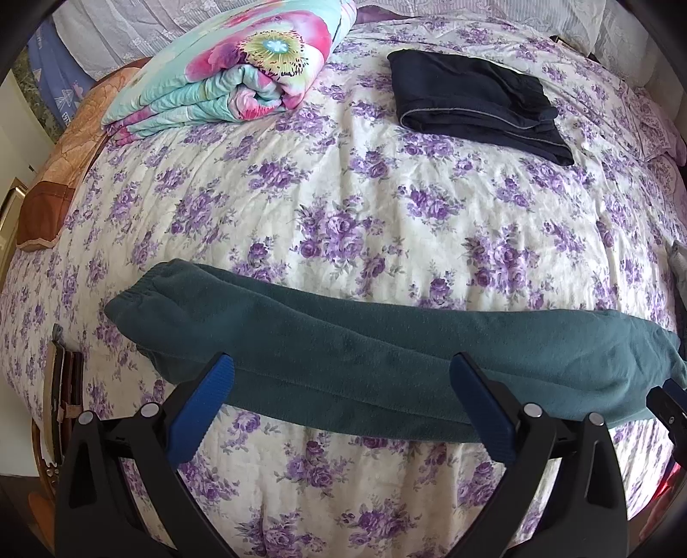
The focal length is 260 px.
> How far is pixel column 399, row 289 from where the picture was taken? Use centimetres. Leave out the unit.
25.0
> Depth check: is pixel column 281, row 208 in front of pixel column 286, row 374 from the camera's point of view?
no
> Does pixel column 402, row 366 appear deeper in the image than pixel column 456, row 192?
no
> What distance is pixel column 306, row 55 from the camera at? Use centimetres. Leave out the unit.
30.2
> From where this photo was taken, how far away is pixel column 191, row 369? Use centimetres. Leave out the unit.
21.3
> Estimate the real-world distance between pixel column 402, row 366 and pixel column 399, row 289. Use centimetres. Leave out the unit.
7.7
